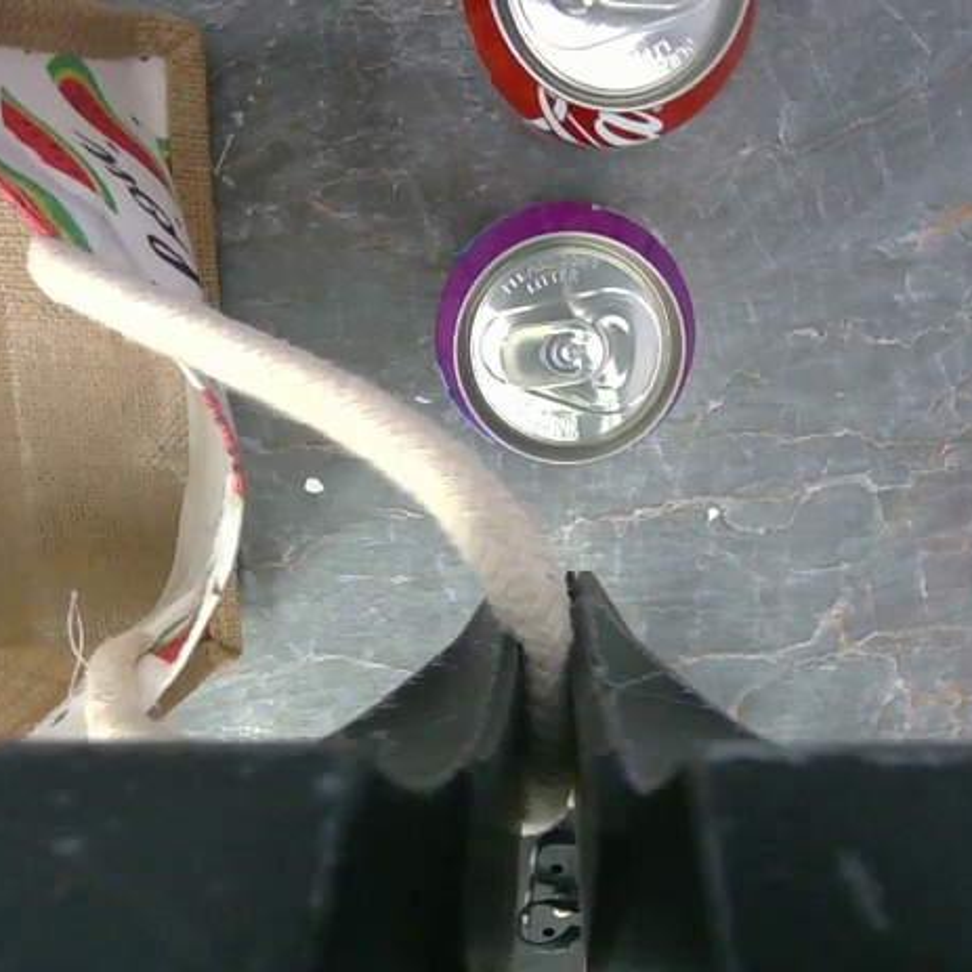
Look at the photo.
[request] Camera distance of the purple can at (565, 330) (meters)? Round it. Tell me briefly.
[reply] About 0.19 m.
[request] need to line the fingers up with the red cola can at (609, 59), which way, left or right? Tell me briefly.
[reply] The answer is right.
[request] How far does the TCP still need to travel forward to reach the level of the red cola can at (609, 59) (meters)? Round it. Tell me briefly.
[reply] Approximately 0.10 m.
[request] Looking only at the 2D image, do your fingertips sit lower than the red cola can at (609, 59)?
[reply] Yes.
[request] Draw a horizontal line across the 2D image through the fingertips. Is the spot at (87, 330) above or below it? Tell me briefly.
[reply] In the 2D image, the spot at (87, 330) is above the fingertips.
